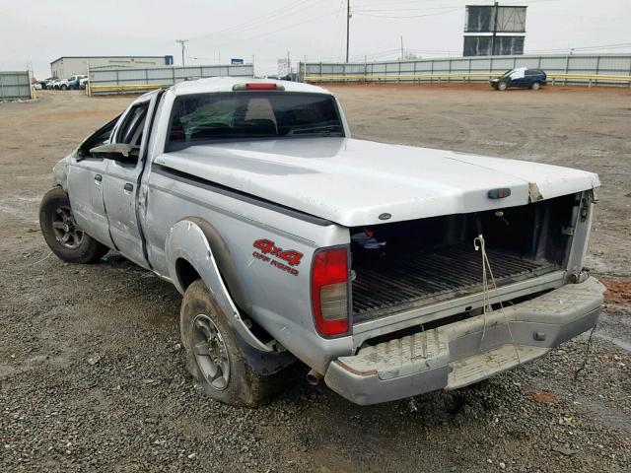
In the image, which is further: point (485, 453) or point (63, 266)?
point (63, 266)

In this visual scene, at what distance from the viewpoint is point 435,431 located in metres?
3.45

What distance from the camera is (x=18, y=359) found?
4.37 metres

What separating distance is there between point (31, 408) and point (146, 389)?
2.28 ft

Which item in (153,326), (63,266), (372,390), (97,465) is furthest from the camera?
(63,266)

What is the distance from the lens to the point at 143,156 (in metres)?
4.54

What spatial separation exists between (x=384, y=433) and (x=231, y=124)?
2.86 metres

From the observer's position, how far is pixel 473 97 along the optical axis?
32781 mm

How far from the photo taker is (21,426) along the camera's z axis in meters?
3.50

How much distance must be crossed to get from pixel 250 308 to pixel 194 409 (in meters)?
0.91

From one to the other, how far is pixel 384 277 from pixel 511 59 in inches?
1795

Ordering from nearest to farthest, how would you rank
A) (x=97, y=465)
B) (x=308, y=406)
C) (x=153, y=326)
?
(x=97, y=465)
(x=308, y=406)
(x=153, y=326)

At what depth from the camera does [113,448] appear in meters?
3.29

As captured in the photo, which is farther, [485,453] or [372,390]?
[485,453]

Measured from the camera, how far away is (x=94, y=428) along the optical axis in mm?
3486

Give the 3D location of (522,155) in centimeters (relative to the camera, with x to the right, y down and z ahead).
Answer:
(504, -199, 1452)

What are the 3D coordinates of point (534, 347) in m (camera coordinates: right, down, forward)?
(1.22, 0.62, 3.30)

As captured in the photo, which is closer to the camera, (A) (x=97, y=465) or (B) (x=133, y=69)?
(A) (x=97, y=465)

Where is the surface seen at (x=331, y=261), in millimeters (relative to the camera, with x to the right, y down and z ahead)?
(73, 114, 2686)

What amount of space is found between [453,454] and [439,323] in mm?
709

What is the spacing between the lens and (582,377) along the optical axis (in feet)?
13.2

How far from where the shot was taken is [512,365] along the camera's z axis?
313 centimetres

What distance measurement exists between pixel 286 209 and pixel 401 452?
4.88 ft
